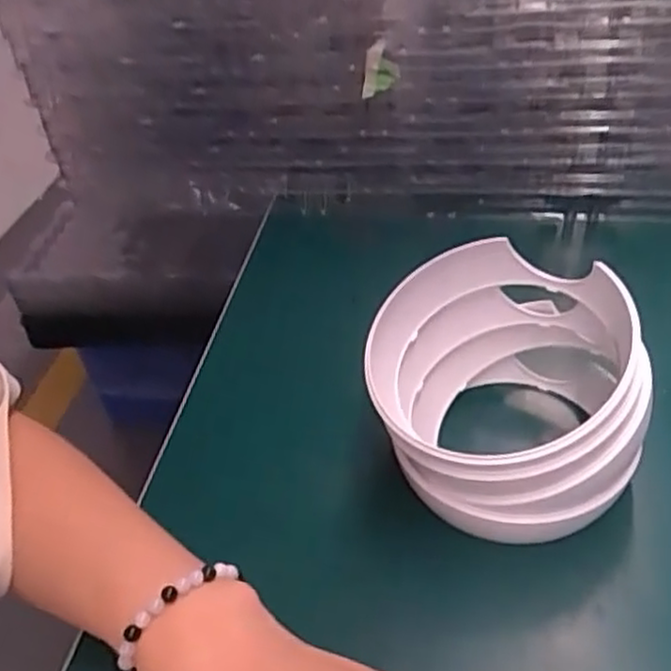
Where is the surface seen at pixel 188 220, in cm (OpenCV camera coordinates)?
(-20.5, -16.1, 102.3)

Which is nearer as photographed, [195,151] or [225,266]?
[195,151]

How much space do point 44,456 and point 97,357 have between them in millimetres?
972

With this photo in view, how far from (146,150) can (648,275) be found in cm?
39.0

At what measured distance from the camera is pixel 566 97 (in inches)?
19.04

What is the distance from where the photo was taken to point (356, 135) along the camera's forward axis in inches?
20.29

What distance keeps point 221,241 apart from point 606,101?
63.9cm

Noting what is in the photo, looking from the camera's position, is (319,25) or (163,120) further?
(163,120)

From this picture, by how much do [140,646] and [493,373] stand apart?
9.24 inches

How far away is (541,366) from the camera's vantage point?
0.395 meters

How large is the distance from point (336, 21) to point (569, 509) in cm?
33.6

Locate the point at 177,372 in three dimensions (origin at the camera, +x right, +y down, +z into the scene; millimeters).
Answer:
(-265, 62, 1232)

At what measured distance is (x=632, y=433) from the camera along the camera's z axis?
11.61 inches

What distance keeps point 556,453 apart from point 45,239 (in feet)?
3.677

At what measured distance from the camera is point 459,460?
0.292m

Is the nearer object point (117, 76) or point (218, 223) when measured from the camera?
point (117, 76)

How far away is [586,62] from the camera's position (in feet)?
1.529

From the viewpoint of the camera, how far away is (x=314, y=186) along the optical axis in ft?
1.820

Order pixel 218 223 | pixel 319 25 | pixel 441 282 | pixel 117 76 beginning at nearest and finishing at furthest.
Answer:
pixel 441 282
pixel 319 25
pixel 117 76
pixel 218 223

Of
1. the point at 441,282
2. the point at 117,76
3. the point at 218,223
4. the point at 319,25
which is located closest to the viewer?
the point at 441,282

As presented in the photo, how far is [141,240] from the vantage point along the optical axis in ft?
3.581

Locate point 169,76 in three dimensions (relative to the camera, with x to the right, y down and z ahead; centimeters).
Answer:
(-12.0, -18.7, 53.1)

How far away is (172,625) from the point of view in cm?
24.9
